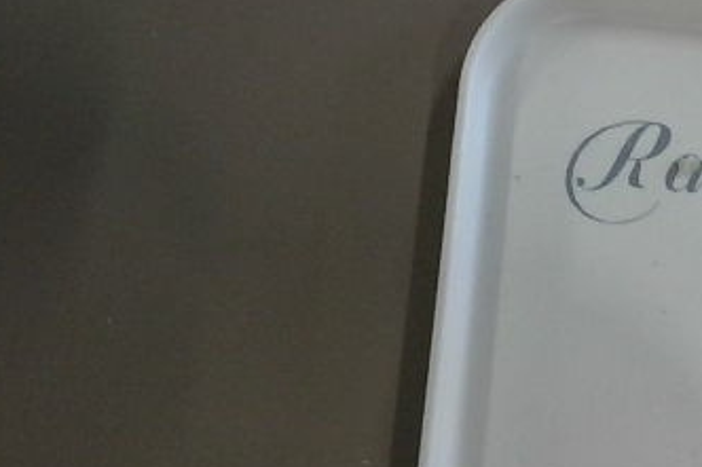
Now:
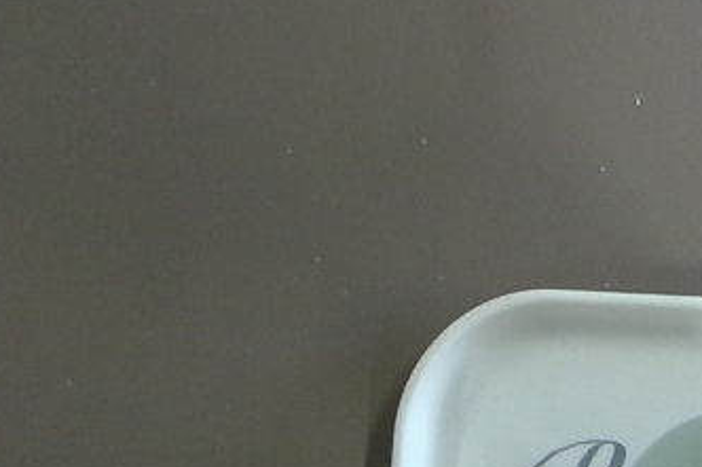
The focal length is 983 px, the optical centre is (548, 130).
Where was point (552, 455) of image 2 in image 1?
[601, 131]
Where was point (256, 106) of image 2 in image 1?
out of view
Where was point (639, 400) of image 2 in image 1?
[685, 91]
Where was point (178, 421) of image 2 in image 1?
[253, 77]
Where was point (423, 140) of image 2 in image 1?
out of view
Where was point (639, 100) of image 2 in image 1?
out of view
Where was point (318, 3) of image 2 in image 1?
out of view
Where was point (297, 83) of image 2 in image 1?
out of view
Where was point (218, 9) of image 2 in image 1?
out of view
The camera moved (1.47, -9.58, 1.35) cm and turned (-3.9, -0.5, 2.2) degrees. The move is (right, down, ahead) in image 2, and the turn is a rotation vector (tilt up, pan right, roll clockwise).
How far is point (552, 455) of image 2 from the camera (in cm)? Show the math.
Same point in image 1: (601, 131)
Lens distortion: small
With the camera's turn undone = (601, 131) rotated by (3.9, 0.5, -2.2) degrees = (608, 62)
Parallax in y = 62 − 455 = -393 px
Pixels from centre = 62 − 130 = -68 px
Depth = (focal length × move down − pixels from centre × move ahead) / parallax = (983 × (-9.58) − (-68) × 1.35) / (-393) = (-9417.14 − (-91.8)) / (-393) = -9325.34 / (-393) = 23.7 cm
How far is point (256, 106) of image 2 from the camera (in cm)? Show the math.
Same point in image 1: out of view, so can't triangulate
Estimated depth ≈ 24.6 cm
